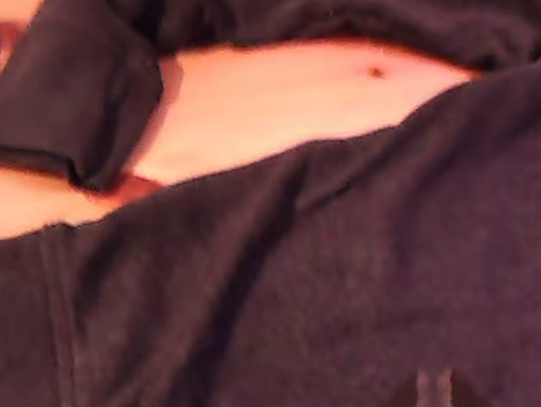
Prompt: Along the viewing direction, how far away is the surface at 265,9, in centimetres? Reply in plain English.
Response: From where the picture was taken, the surface at 265,9 is about 47.3cm away.

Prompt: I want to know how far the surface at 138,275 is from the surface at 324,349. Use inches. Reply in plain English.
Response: Going straight from the surface at 138,275 to the surface at 324,349 covers 3.3in.

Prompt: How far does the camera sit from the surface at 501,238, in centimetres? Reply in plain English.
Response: The surface at 501,238 has a depth from the camera of 38.0cm.

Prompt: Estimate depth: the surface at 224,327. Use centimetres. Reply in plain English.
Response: The estimated depth of the surface at 224,327 from the camera is 34.5cm.

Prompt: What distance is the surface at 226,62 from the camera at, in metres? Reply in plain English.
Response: Relative to the camera, the surface at 226,62 sits at a depth of 0.463m.

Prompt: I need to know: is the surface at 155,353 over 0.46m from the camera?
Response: no

